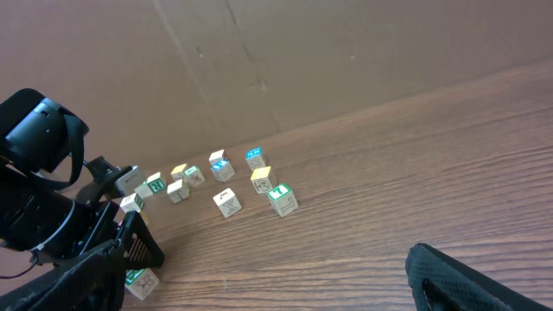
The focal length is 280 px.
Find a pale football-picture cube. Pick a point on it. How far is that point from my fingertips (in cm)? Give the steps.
Where the fingertips would meet: pixel (273, 257), depth ~ 9.5 cm
Pale football-picture cube: pixel (225, 199), depth ~ 43.3 cm
Ahead = object depth - fingertip depth = 43.3 - 9.5 = 33.8 cm
Right of the fingertips ~ -7.4 cm
Down from the fingertips ~ 3.4 cm
Distance = sqrt(ahead**2 + right**2 + down**2) = sqrt(33.8**2 + (-7.4)**2 + 3.4**2) = 34.8 cm
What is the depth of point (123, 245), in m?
0.292
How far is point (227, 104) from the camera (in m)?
0.645
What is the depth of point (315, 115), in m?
0.620
